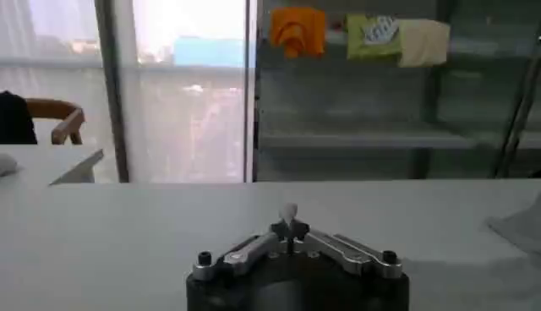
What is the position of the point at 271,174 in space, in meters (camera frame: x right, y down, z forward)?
(0.002, 0.079, 1.437)

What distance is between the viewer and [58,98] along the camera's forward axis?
1.463 metres

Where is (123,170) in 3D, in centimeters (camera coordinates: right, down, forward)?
(-84.7, 6.5, 159.5)

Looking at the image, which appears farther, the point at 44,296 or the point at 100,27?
the point at 100,27

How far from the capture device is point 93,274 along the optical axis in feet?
0.858

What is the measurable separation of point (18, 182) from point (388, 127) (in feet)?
4.025

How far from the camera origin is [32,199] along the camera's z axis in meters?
0.386

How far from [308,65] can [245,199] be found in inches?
41.05

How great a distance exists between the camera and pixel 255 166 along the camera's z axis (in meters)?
0.931

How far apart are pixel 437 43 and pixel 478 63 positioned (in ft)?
1.000

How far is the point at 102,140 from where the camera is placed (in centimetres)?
155.1

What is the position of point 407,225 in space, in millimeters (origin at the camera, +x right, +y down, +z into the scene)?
(183, 89, 373)

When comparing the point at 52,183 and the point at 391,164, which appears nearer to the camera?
the point at 52,183

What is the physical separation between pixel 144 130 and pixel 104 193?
4.067 ft

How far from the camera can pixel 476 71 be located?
1.154 meters

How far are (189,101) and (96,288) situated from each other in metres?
1.367

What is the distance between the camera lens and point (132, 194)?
1.353ft

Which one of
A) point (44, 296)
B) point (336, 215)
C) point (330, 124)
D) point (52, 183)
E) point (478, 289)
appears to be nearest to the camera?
point (44, 296)

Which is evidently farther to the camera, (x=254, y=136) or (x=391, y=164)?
(x=391, y=164)

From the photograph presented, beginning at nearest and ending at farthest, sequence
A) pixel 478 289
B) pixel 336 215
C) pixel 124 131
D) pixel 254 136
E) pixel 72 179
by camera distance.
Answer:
pixel 478 289 < pixel 336 215 < pixel 72 179 < pixel 254 136 < pixel 124 131

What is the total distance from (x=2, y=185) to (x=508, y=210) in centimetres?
77.4

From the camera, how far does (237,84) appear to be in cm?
149.5

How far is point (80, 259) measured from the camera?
279mm
